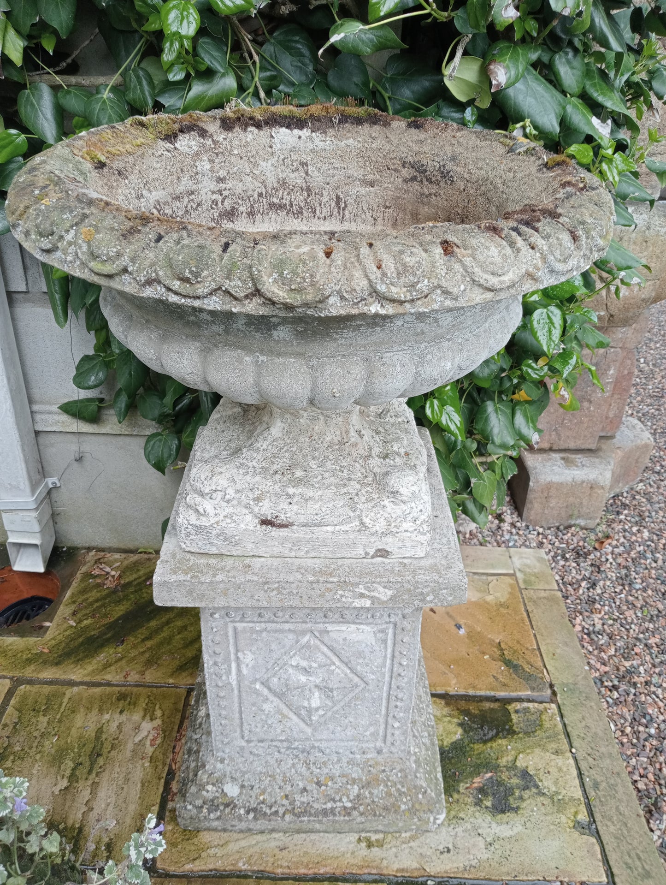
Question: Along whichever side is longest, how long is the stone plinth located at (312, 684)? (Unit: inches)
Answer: I'd guess 18.1 in.

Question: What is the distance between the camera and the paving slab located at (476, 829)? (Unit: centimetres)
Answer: 96.1 cm or so.

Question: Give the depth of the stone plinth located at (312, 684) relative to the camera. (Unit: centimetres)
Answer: 93.7 cm from the camera.

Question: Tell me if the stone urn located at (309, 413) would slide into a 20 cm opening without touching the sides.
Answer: No.

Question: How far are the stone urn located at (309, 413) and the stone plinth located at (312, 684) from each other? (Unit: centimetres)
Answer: approx 29.8 cm

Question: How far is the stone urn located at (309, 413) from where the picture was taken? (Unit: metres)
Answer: 0.863 m, roughly.

